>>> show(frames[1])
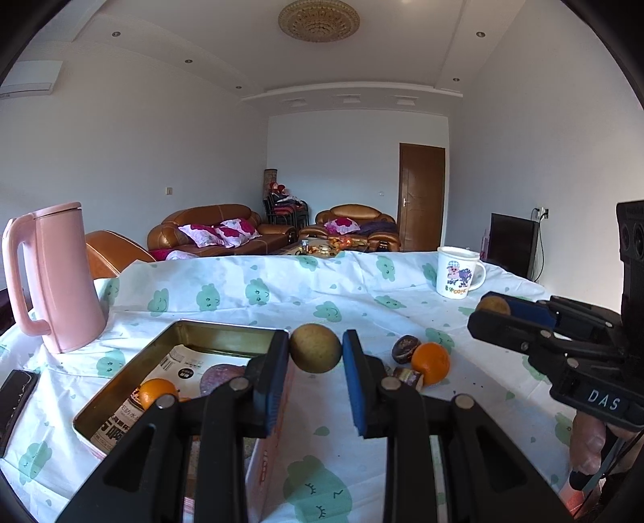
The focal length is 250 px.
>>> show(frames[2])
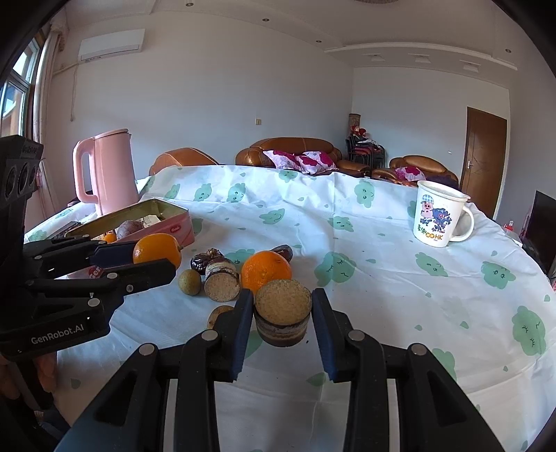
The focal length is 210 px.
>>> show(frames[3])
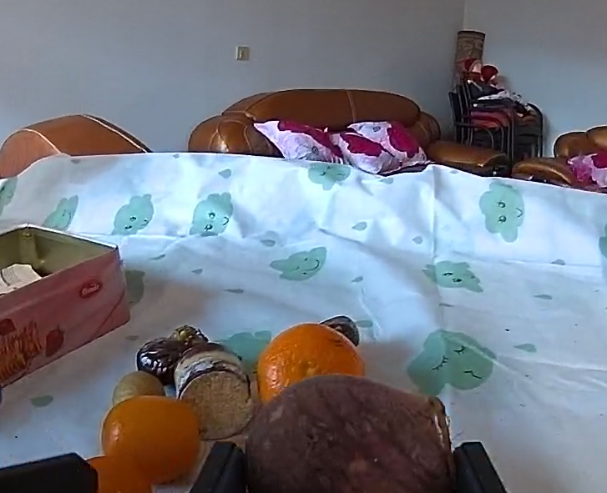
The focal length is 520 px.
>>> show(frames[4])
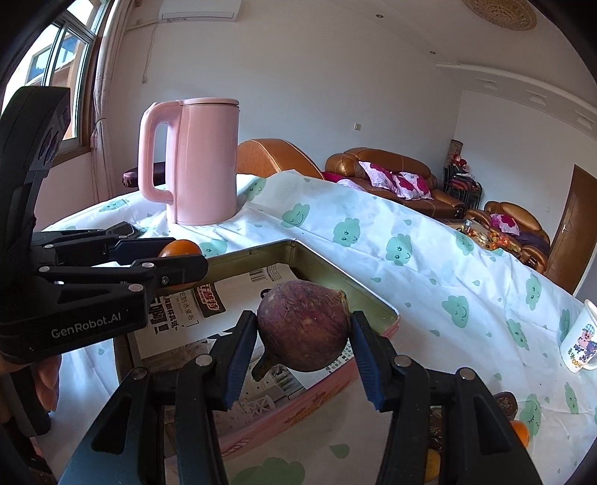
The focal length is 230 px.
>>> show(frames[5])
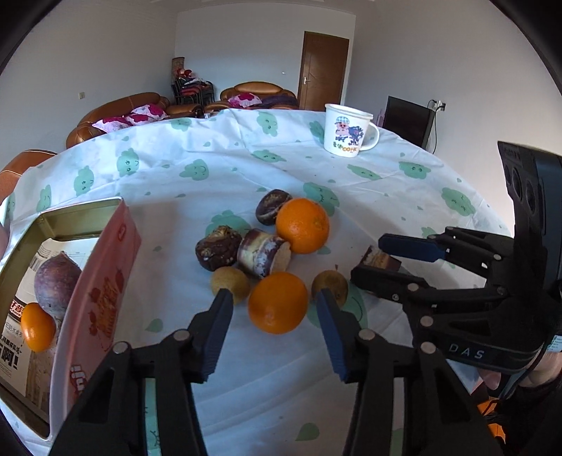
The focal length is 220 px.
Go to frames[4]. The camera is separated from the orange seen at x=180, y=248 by 0.14 m.
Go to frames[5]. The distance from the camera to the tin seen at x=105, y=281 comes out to 0.11 m.
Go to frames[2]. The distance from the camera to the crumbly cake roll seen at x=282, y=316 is 0.11 m.
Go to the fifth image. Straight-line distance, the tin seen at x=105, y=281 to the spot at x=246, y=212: 0.15 m.
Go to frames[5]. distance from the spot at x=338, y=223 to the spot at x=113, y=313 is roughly 0.22 m
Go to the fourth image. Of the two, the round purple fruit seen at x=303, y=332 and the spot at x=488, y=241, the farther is the spot at x=488, y=241.
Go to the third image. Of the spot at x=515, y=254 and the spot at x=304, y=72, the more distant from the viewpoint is the spot at x=304, y=72.
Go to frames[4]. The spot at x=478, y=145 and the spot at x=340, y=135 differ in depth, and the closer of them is the spot at x=340, y=135.
